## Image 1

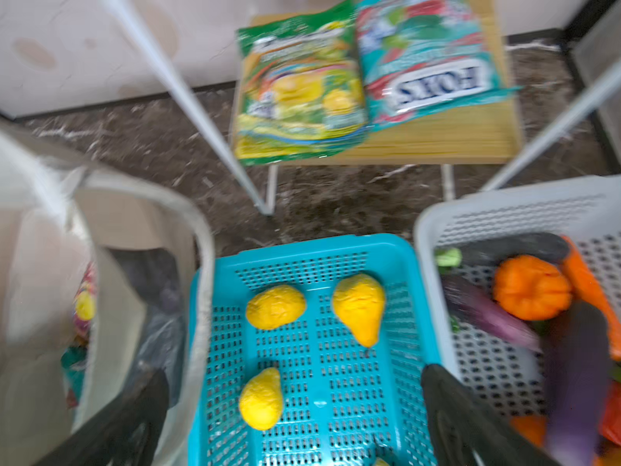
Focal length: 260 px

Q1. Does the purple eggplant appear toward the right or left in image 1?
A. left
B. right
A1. B.

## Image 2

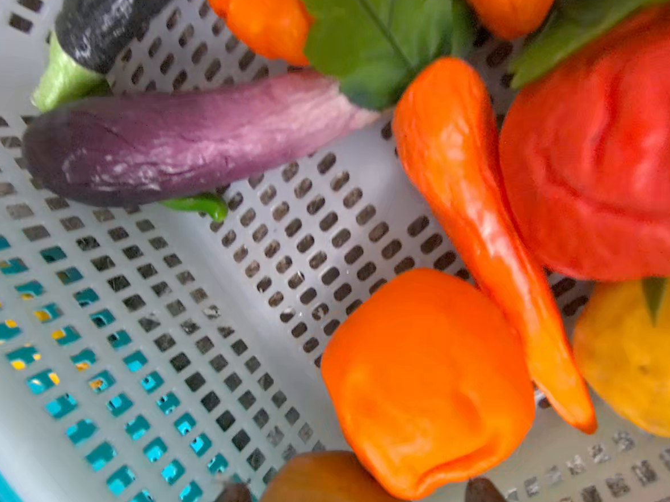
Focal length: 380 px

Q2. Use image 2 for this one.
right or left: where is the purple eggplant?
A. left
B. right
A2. A.

